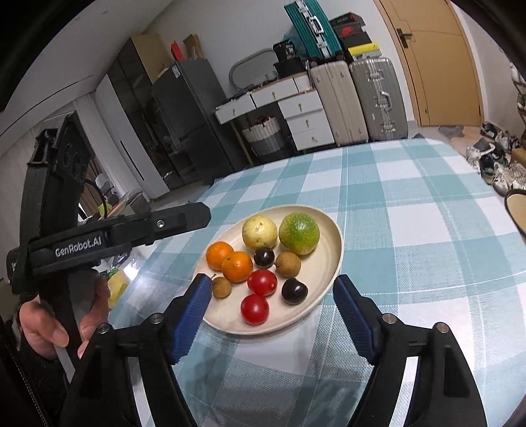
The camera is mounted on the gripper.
The breadth of the dark round fruit at 295,292 is about 2.5 cm.
The nearer to the camera, of the cream plate at 320,266 and the red tomato at 254,306, is the red tomato.
Along the camera's viewing axis, the dark round fruit at 295,292 is 18.3 cm out.
Measured point to point, the dark round fruit at 295,292 and the cream plate at 320,266 are 5.1 cm apart.
